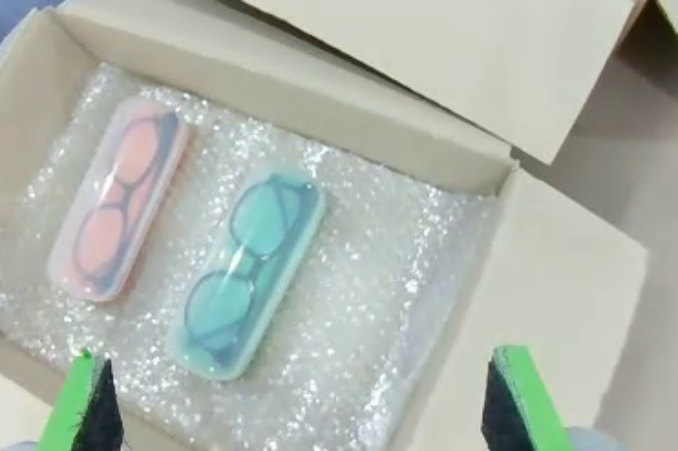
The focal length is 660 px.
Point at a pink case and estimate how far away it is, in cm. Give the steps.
Position in the image: (143, 143)
Edges: (75, 293), (160, 105)
Apparent size = √((160 − 75)² + (293 − 105)²) = 206 px
True size ≈ 16.7 cm
Depth = focal length × true size / apparent size = 660 × 16.7 / 206 = 53.5 cm
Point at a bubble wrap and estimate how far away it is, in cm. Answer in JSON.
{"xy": [306, 422], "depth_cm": 44.5}
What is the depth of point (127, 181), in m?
0.523
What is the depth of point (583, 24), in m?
0.385
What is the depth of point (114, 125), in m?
0.538
